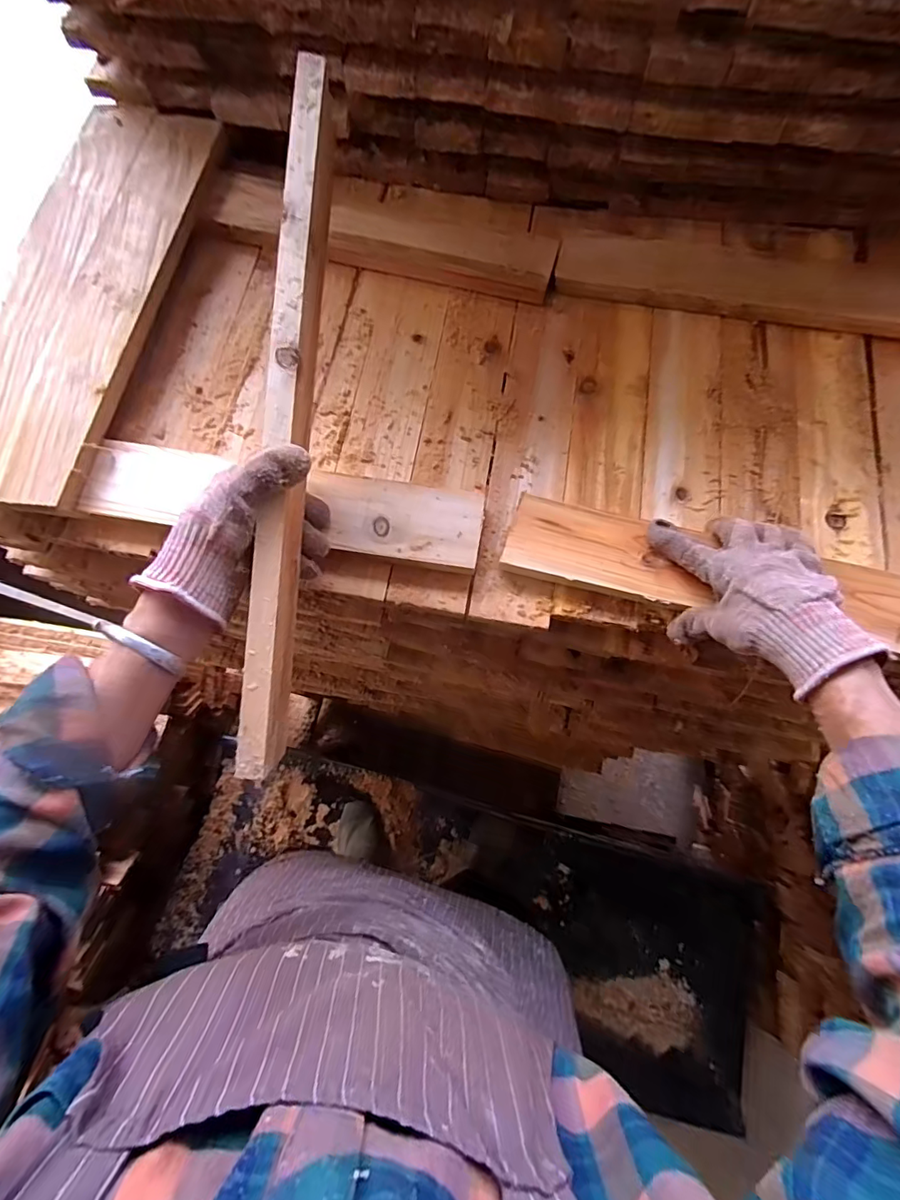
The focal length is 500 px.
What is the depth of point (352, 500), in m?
0.439
